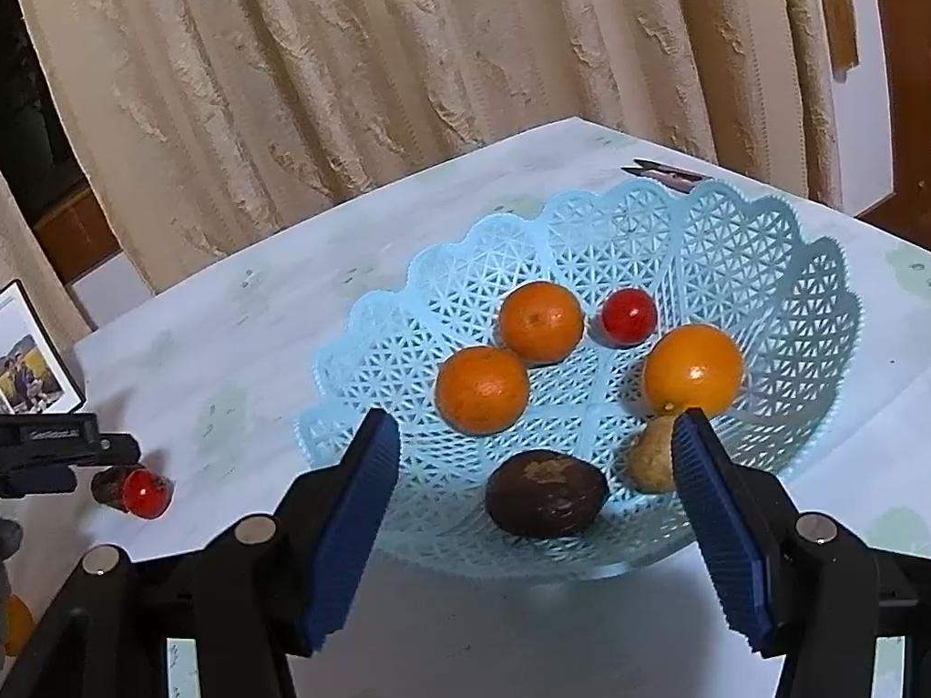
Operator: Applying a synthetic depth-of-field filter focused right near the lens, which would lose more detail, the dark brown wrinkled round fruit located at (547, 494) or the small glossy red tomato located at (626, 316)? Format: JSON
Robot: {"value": "the small glossy red tomato"}
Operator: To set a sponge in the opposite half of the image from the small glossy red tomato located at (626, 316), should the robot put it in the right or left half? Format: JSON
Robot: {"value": "left"}
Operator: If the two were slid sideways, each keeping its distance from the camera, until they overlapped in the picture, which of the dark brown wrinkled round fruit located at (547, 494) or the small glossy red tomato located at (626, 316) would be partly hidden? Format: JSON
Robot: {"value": "the small glossy red tomato"}
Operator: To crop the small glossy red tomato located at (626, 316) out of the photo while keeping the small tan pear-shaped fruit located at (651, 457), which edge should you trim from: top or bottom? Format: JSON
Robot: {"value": "top"}
